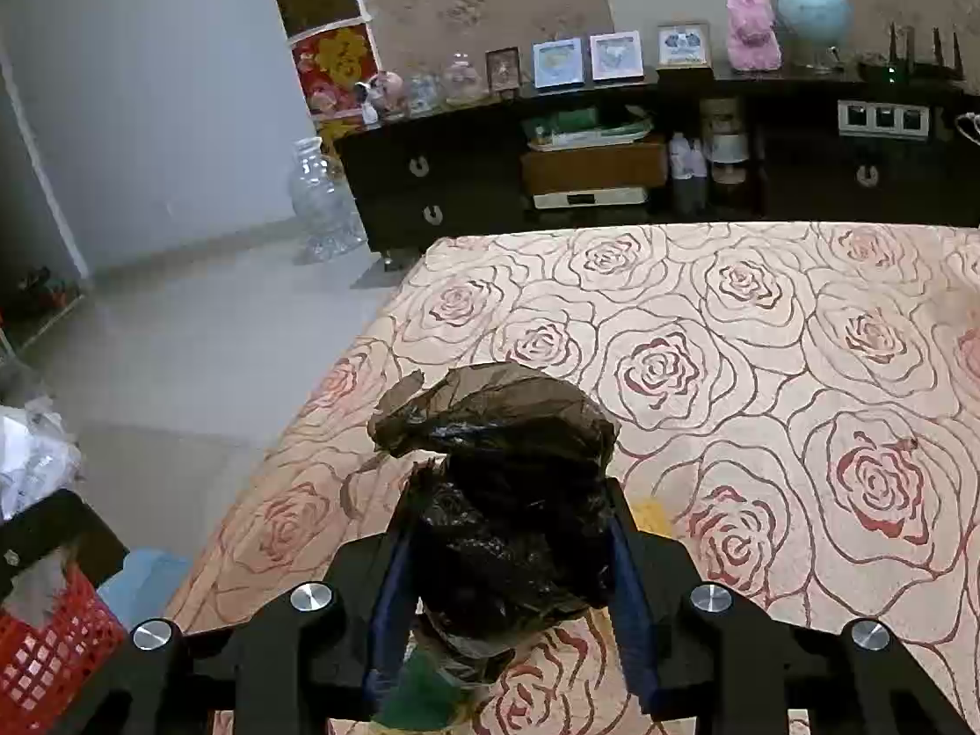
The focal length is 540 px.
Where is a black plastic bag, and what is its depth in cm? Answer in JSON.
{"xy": [514, 514], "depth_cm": 10.5}
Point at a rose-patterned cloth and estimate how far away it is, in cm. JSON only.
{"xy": [846, 411], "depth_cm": 28.9}
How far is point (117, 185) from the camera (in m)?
2.30
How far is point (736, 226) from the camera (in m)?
0.51
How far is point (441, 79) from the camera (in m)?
1.32
